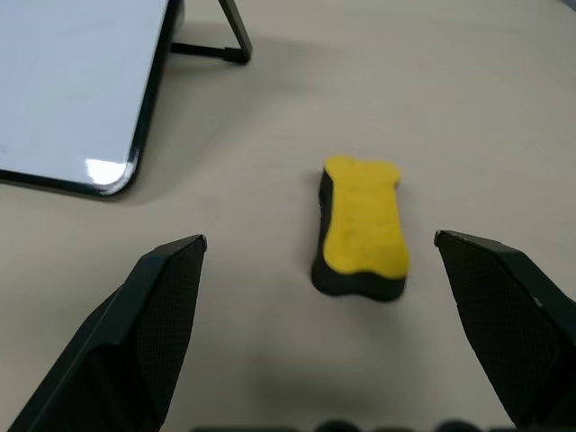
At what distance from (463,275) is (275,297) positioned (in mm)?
76

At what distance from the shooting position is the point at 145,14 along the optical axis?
0.179m

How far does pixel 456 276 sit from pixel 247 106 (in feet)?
0.544

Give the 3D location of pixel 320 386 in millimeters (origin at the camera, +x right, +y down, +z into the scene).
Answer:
(13, 58, 120)

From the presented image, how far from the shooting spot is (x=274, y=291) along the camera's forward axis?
14.7 centimetres

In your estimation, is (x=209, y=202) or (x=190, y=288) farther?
(x=209, y=202)

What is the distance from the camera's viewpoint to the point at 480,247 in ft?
0.270

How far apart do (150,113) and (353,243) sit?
116 mm

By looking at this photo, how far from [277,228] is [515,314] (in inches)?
4.45

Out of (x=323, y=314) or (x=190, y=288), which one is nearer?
(x=190, y=288)

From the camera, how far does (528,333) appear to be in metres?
0.065

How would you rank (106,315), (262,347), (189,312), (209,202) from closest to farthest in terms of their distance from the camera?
(106,315) < (189,312) < (262,347) < (209,202)

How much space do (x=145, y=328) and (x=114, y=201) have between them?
125 mm

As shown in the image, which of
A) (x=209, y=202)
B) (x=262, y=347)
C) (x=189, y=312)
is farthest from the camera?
(x=209, y=202)

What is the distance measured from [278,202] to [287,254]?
0.030 m

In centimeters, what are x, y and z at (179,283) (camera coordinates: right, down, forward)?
(-2.4, 1.6, 8.1)

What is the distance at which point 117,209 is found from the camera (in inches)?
6.66

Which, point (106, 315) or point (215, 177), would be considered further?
point (215, 177)

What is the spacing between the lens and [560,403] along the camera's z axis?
60mm

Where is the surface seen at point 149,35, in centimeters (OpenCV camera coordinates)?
(-6.7, -9.1, 17.7)

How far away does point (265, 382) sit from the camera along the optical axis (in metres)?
0.118

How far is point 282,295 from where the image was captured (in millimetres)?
146

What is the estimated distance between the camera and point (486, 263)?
0.079 m
